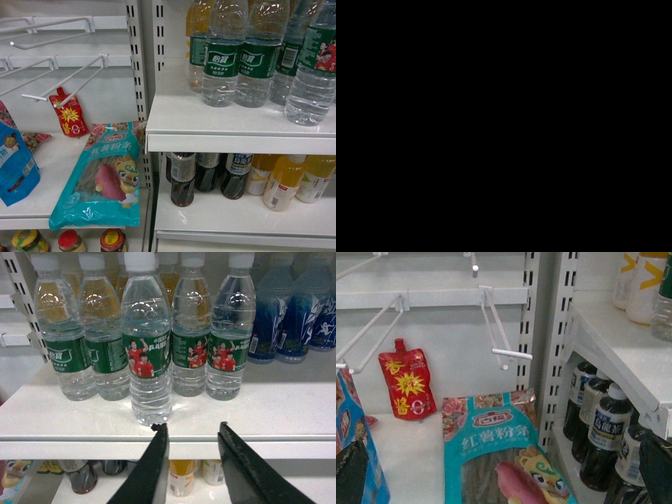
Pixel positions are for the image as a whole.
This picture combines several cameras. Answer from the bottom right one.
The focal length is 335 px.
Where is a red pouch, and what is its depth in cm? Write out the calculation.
Position in the image: (407, 381)
Opposite edges: (396, 339), (419, 419)
Apparent span = sqrt((419 - 396)^2 + (419 - 339)^2) = 83 px
Real span ≈ 17.9 cm
Depth = focal length * real span / apparent span = 335 * 17.9 / 83 = 72.2 cm
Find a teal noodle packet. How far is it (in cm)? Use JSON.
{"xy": [514, 479], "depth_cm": 50.9}
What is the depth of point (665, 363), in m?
0.414
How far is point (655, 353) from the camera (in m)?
0.439
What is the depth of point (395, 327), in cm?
65.2
